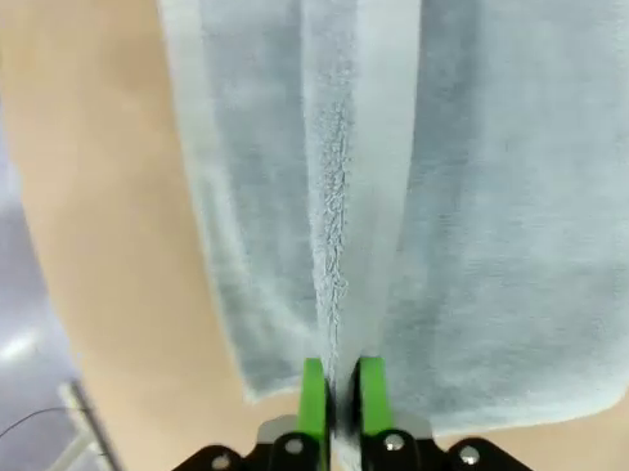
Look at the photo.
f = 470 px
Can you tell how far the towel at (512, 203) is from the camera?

16 centimetres.

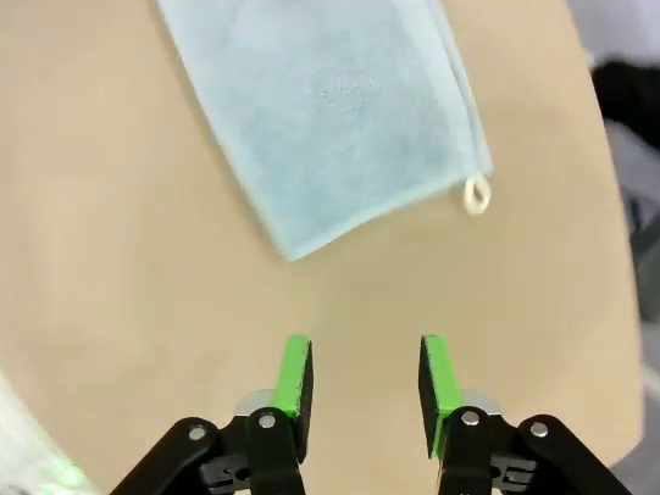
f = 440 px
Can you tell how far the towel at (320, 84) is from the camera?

29 centimetres.

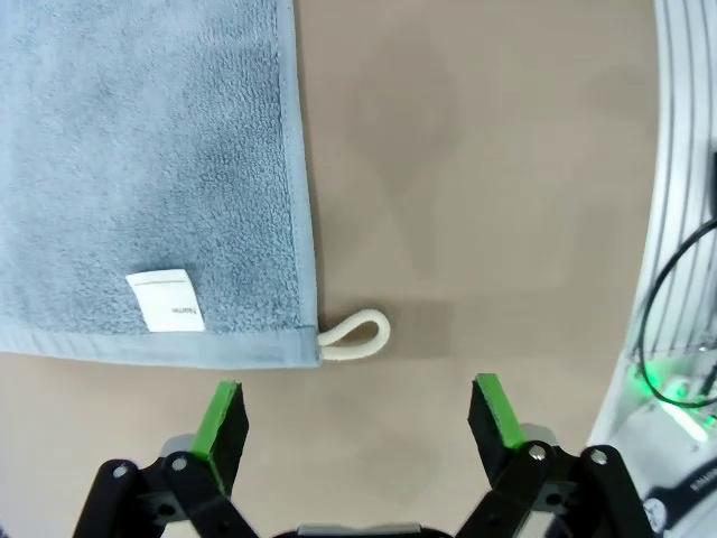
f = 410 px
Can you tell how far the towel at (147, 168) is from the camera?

15 centimetres.

